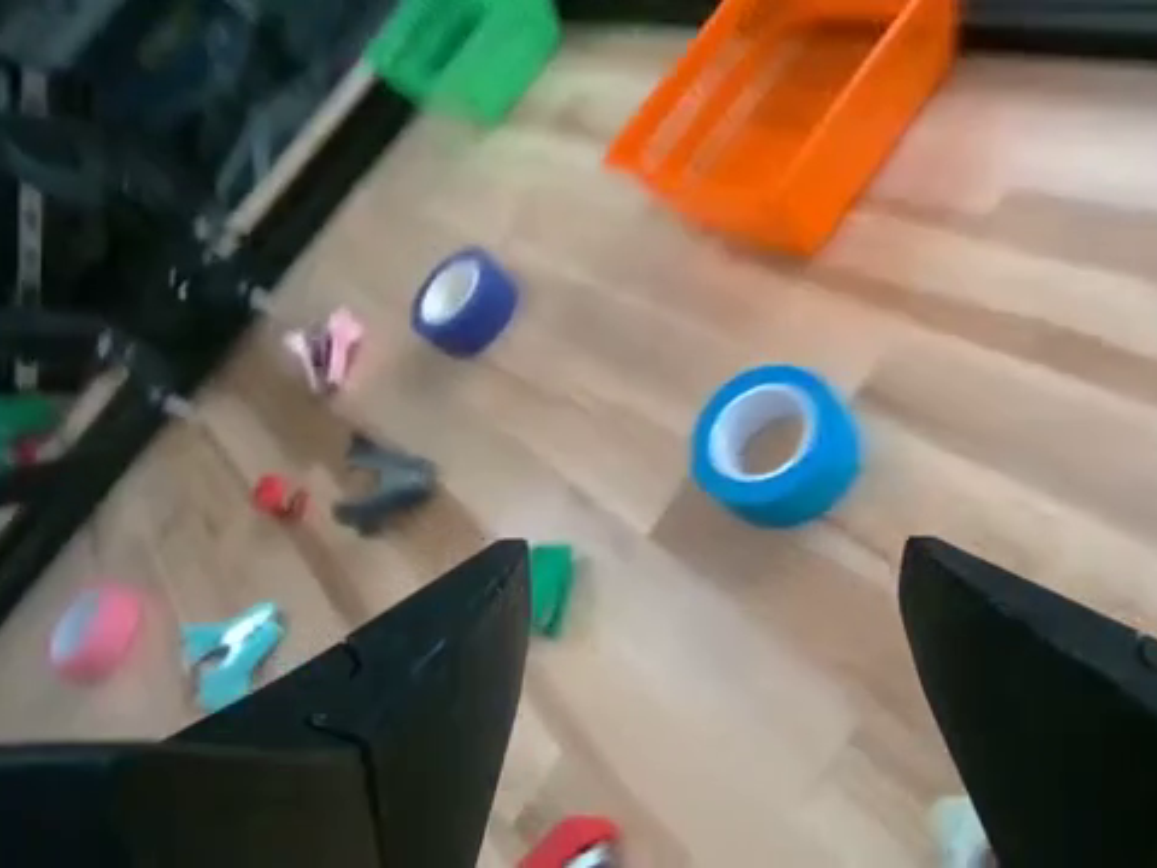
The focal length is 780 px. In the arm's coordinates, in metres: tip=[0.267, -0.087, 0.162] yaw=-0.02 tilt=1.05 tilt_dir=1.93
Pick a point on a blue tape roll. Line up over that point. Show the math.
Blue tape roll: at (779, 497)
Spot straight below the gripper: (1005, 767)
Gap right in the picture ≈ -0.052 m
Gap up in the picture ≈ 0.094 m
Picture right, in the arm's axes = (cos(yaw), sin(yaw)) = (cos(-0.02), sin(-0.02)) = (1.000, -0.020)
Picture up, in the arm's axes = (-sin(yaw), cos(yaw)) = (0.020, 1.000)
Move = gap right * picture right + gap up * picture up = -0.052 * (1.000, -0.020) + 0.094 * (0.020, 1.000) = (-0.050, 0.095) m
Goal = tip + move = (0.267, -0.087) + (-0.050, 0.095) = (0.217, 0.008) m
Length of the move = sqrt((-0.050)^2 + 0.095^2) = 0.107 m
Already lined up (within 0.02 m)? 0.107 >= 0.02, so no
